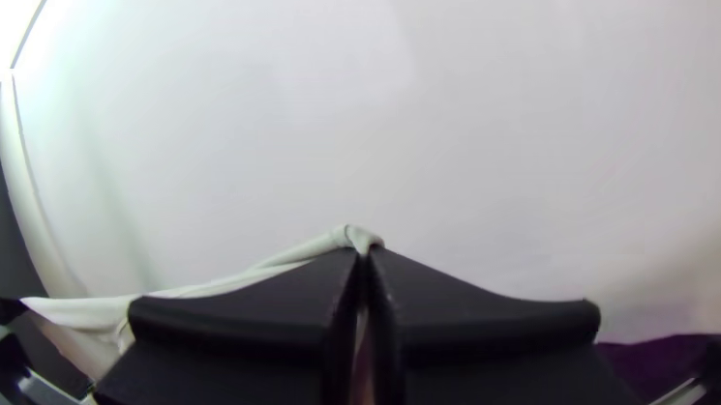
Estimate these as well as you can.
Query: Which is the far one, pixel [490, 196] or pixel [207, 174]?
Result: pixel [207, 174]
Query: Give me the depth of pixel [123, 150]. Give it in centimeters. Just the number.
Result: 54.8
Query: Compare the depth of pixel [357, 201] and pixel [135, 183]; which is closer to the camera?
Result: pixel [357, 201]
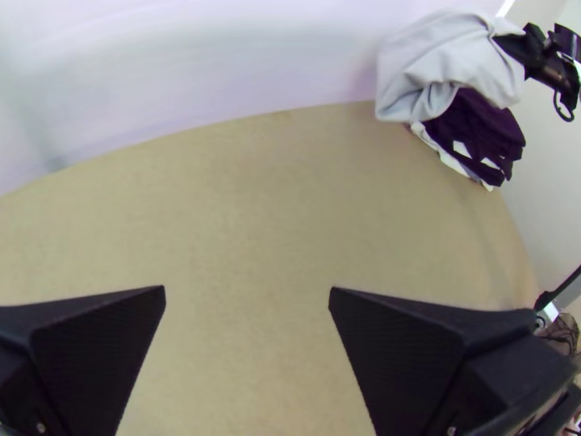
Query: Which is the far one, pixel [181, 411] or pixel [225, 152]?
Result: pixel [225, 152]
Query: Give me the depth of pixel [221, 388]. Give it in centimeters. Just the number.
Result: 30.3
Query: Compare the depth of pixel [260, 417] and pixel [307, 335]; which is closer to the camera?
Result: pixel [260, 417]
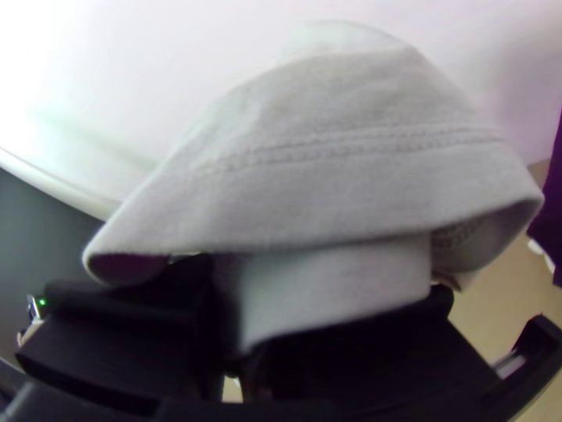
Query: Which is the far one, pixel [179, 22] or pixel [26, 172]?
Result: pixel [26, 172]
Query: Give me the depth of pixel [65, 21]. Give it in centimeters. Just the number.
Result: 23.4
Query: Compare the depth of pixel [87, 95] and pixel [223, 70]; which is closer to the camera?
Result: pixel [223, 70]
